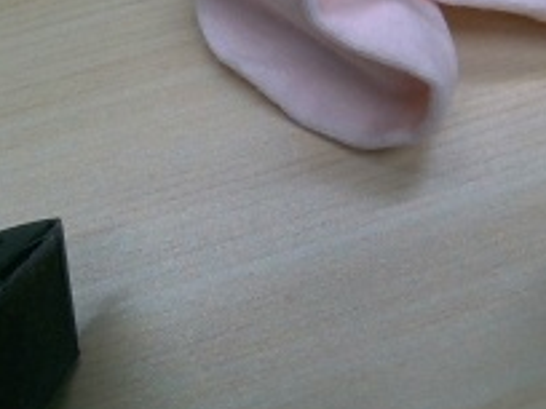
From where this photo was taken, how far away is the spot at (x=378, y=290), in inches? Leave out the unit. -> 4.0
What distance separates the spot at (x=277, y=207) from the camera, in inches? Leave out the unit. -> 4.4
How distant is the pink cloth at (x=378, y=14) from the spot at (x=378, y=290), in inches? Leave out the unit. -> 1.9
is the pink cloth at (x=378, y=14) further away than 2.2 inches from cam -> yes
How far is the spot at (x=52, y=343) from me, looking through this camera, in inches? Leave out the unit. -> 3.2
Please report the distance between the lens and the spot at (x=255, y=241). In inches, please. Leave out the unit. -> 4.2
